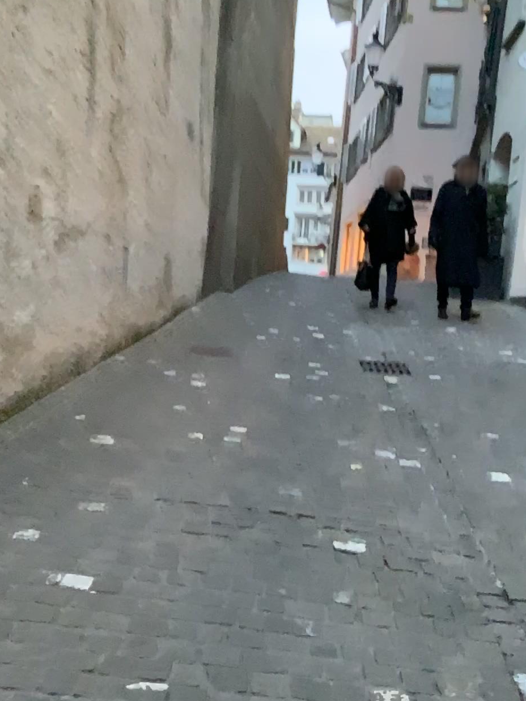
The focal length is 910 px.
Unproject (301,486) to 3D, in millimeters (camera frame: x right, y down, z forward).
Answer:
(164, 576, 3827)

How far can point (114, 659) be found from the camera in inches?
90.0

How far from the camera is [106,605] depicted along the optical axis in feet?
8.46

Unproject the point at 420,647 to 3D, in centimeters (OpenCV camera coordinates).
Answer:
(45, 84, 255)

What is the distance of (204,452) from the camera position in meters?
4.12

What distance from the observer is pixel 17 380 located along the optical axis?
14.3 feet

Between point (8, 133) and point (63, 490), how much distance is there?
1.65 m

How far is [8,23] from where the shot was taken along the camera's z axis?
4.01 metres

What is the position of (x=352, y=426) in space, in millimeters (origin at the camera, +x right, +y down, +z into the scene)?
(486, 415, 4918)

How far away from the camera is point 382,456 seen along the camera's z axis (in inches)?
174

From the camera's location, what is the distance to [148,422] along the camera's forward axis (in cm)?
452

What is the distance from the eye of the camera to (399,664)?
8.00 feet

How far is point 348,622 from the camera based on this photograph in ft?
8.70
